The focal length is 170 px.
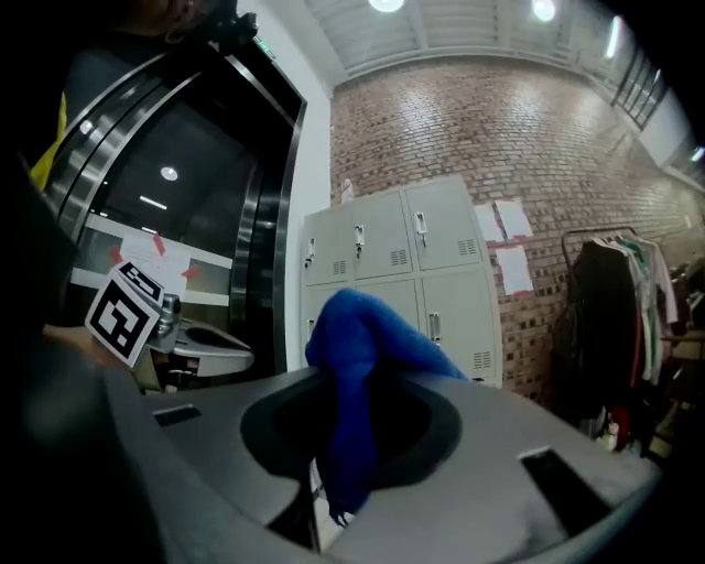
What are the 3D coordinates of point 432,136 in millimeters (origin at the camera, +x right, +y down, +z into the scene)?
(739, -1358, 1189)

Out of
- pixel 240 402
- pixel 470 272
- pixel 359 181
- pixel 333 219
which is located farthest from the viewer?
pixel 359 181

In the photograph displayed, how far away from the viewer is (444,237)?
619mm

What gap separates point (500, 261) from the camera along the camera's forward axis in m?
0.857

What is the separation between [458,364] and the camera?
55.4 centimetres

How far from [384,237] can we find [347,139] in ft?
5.564

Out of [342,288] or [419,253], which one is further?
[342,288]

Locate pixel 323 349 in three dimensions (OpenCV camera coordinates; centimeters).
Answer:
(-1.9, 4.3, 9.6)

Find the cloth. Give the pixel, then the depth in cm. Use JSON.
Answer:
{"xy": [358, 365], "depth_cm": 8.8}

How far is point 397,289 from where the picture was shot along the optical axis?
68.1 centimetres

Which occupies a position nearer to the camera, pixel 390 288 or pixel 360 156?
pixel 390 288

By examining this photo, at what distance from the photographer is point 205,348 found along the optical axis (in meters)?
0.139

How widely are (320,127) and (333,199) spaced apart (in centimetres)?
103.9

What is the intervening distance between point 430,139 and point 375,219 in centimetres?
128.7

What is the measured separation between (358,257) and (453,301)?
44.3cm

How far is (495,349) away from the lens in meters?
0.501

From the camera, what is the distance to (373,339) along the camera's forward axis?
0.303 ft

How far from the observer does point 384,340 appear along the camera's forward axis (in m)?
0.089
